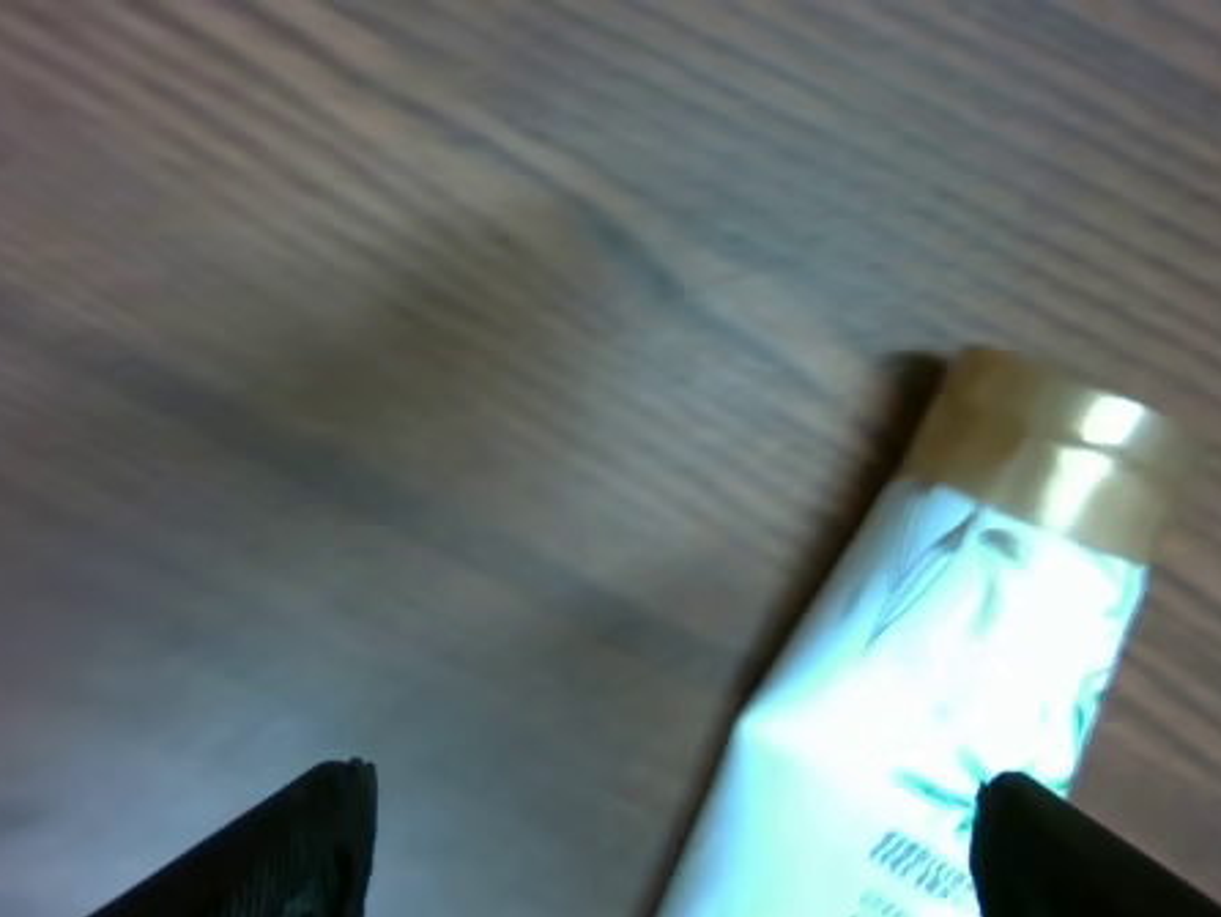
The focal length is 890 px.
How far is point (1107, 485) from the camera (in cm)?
16.5
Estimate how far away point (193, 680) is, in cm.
17.9
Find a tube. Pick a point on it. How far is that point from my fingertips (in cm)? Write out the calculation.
Where the fingertips would meet: pixel (674, 815), depth: about 9.5 cm
Tube: pixel (932, 693), depth: about 16.9 cm
Ahead = object depth - fingertip depth = 16.9 - 9.5 = 7.4 cm
Right of the fingertips: about 4.9 cm
Down from the fingertips: about 0.4 cm
Distance = sqrt(ahead^2 + right^2 + down^2) = sqrt(7.4^2 + 4.9^2 + 0.4^2) = 8.9 cm
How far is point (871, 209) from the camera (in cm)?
18.8
